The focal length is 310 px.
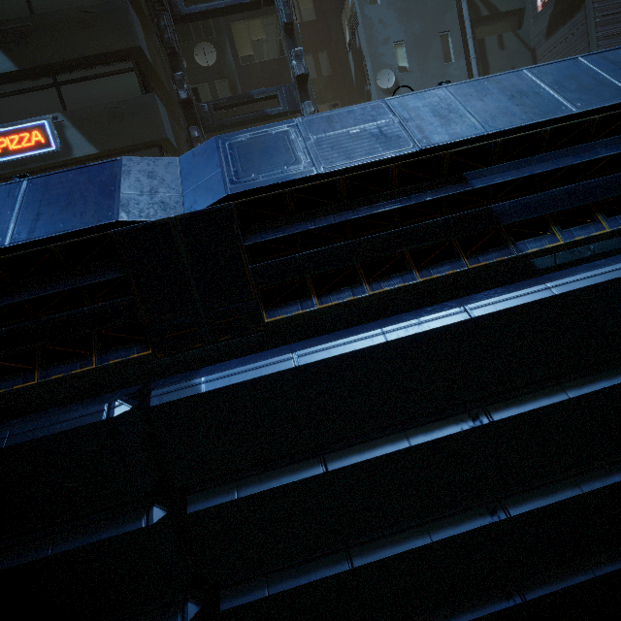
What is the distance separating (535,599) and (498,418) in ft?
6.22

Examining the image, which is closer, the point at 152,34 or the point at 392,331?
the point at 392,331

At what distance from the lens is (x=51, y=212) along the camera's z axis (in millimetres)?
2801

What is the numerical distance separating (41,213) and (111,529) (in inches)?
109

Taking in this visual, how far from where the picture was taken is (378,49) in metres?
14.1

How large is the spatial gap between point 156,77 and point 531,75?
13876 mm

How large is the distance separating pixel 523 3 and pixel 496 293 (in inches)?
884

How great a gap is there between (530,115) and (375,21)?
615 inches

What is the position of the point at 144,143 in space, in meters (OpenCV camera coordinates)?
(-5.85, -5.89, 10.92)

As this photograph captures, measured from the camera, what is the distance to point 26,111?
1073 centimetres

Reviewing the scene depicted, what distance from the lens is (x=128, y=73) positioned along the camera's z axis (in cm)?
1090

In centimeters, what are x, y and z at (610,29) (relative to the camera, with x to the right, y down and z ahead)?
(1311, -1226, 1355)

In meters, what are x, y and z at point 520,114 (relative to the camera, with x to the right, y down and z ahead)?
(2.04, -1.90, 3.02)

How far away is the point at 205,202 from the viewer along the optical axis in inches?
114

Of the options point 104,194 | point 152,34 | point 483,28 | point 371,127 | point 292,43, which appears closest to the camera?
point 104,194

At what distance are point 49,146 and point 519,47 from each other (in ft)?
72.5

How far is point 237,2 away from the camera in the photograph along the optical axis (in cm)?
1162

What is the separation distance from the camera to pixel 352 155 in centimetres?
290

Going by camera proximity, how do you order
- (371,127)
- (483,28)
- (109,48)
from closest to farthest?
(371,127), (109,48), (483,28)

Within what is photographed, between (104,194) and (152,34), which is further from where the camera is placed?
(152,34)

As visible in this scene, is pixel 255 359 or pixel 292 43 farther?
pixel 292 43

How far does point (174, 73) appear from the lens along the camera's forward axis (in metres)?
11.9

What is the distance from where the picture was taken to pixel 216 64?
44.4ft
